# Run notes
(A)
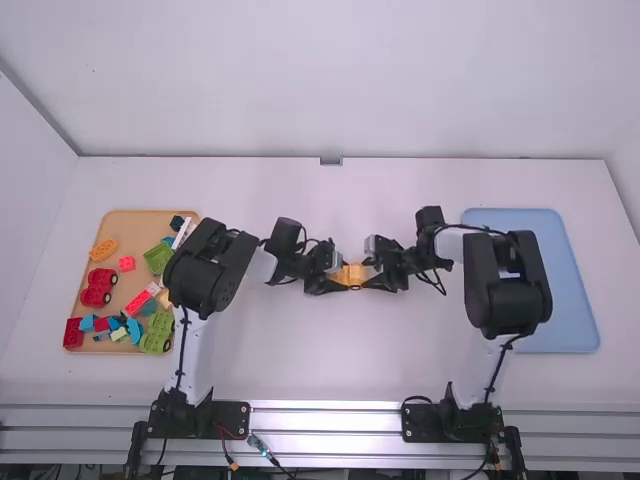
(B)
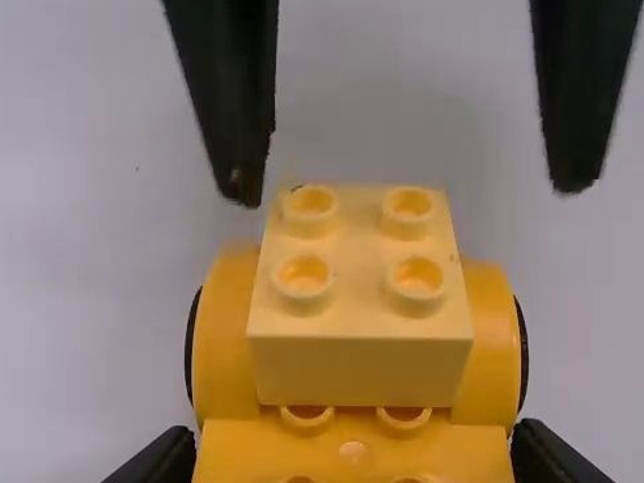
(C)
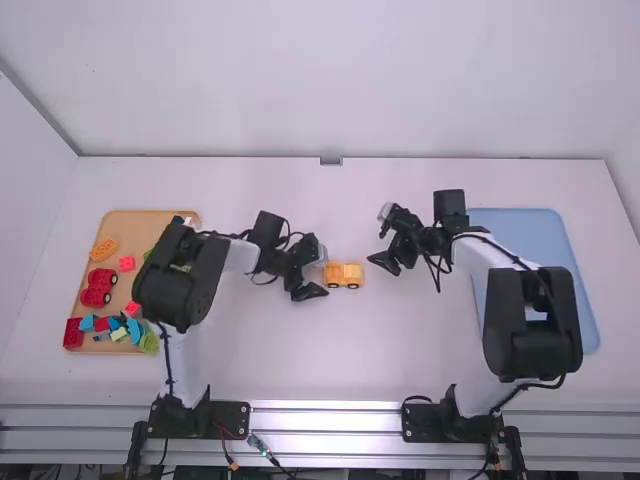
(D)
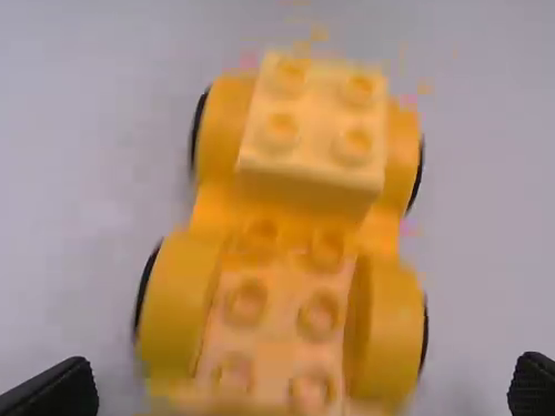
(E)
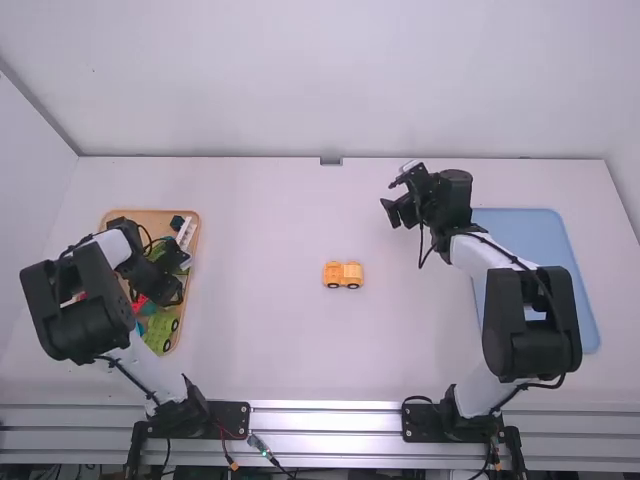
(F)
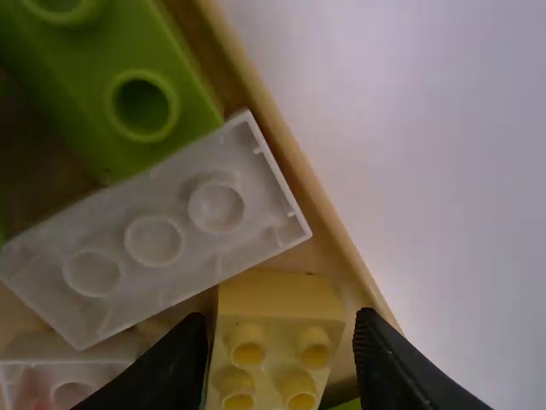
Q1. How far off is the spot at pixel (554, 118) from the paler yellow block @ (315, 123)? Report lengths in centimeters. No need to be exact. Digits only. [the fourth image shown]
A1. 12

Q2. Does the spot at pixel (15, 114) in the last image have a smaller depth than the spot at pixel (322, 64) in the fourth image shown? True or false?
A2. true

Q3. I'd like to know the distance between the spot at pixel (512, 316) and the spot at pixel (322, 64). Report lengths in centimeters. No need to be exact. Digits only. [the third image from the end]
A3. 9

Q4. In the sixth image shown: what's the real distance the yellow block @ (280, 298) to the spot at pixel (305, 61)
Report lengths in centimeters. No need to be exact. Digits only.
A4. 6

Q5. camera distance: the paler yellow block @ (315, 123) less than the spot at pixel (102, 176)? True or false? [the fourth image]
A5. true

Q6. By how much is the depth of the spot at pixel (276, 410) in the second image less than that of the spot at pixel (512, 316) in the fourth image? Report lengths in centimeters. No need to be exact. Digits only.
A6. 4

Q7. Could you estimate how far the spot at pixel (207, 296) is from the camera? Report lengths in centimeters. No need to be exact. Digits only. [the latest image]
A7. 9

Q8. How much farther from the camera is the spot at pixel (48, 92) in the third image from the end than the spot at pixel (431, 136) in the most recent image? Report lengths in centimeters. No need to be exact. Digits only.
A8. 5

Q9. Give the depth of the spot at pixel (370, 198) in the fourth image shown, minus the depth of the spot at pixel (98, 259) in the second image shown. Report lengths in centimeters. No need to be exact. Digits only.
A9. -4

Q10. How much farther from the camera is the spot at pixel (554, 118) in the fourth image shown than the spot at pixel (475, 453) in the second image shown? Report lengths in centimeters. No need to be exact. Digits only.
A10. 9

